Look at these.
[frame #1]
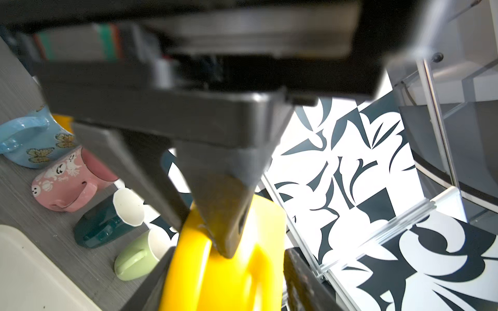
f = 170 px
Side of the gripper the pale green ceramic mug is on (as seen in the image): left
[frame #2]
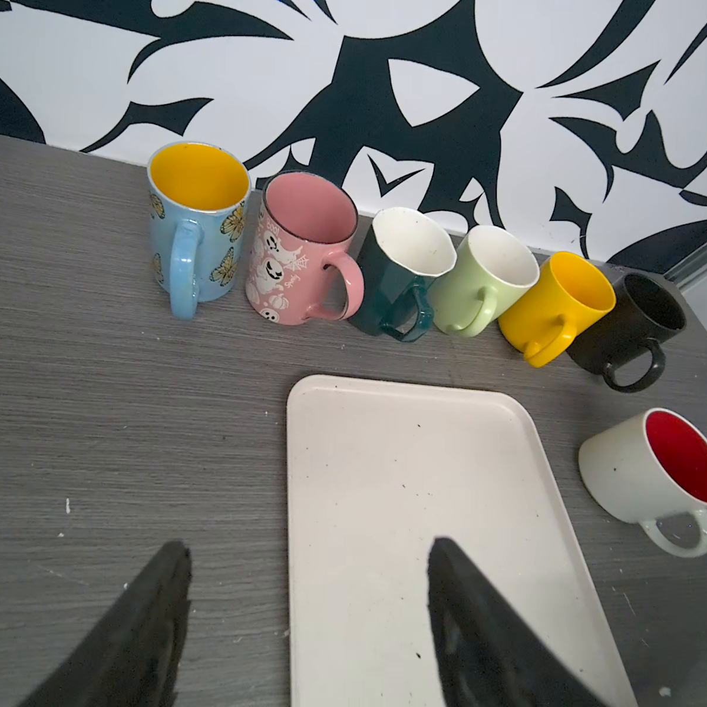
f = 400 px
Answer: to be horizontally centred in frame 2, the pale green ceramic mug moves left.
